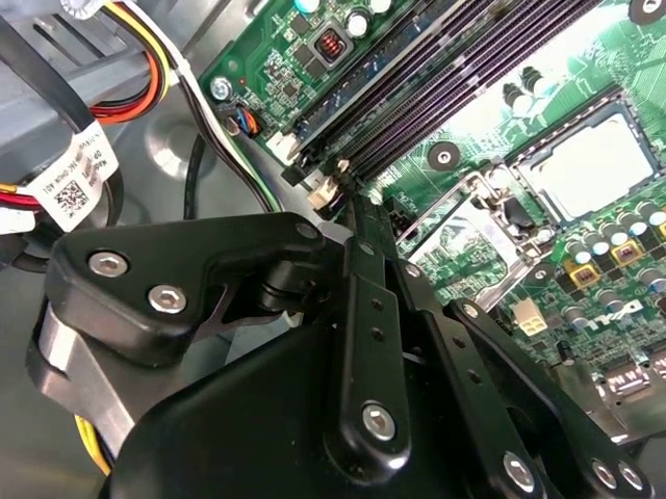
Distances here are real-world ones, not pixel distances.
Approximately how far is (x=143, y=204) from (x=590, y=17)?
0.189 m

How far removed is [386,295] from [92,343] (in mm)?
62

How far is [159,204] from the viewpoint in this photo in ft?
0.626

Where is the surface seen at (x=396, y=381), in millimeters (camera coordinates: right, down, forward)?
(12, 24, 74)

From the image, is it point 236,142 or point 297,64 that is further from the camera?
point 236,142

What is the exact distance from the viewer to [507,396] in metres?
0.101

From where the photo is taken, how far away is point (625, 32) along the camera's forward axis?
13.0 centimetres

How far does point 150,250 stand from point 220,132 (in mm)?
81

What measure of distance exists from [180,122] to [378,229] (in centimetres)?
9.3

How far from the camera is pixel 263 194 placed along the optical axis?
16.6 centimetres

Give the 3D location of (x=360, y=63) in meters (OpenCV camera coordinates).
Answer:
(0.009, -0.060, 0.133)

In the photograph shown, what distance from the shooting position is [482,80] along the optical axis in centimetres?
13.5

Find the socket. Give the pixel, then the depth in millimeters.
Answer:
(597, 167), 149 millimeters

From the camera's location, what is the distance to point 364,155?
154 mm

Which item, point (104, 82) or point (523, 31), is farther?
point (523, 31)

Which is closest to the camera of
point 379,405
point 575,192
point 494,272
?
point 379,405

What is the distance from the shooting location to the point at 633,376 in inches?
8.39

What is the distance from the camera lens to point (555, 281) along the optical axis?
0.189 meters
